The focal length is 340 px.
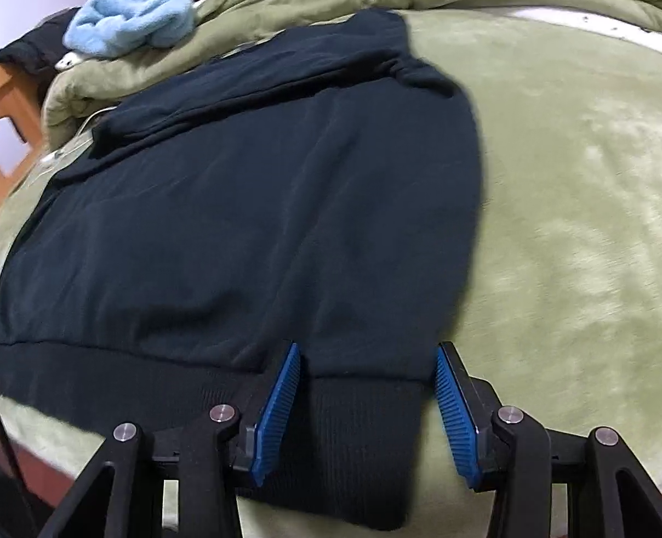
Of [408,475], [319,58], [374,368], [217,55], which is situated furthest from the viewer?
[217,55]

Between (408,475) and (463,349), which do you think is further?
(463,349)

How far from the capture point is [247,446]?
0.070m

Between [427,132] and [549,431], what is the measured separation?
0.184m

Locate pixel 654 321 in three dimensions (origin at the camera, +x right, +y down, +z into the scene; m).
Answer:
(0.142, 0.024, 0.097)

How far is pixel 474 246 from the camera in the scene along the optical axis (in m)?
0.146

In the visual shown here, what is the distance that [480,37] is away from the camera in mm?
326

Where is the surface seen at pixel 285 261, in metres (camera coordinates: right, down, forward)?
(-0.021, -0.003, 0.156)

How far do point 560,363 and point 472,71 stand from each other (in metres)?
0.283

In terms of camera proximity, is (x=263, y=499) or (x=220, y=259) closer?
(x=263, y=499)

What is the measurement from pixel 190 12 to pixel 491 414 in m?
0.849

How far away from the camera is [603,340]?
0.339 ft

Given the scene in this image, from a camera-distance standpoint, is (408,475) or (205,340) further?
(205,340)

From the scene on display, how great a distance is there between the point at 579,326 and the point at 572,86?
0.246m

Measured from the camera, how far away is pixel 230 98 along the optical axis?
12.24 inches

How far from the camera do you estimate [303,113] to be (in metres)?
0.260

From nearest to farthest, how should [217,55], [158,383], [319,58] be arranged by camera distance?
[158,383] → [319,58] → [217,55]

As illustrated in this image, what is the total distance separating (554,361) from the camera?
10.7 cm

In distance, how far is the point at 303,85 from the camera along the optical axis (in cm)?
28.7

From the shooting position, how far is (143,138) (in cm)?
35.5

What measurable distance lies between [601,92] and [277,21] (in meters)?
0.581

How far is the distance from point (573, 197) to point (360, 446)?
0.162 metres

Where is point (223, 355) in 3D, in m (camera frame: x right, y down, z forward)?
(-0.047, 0.037, 0.139)
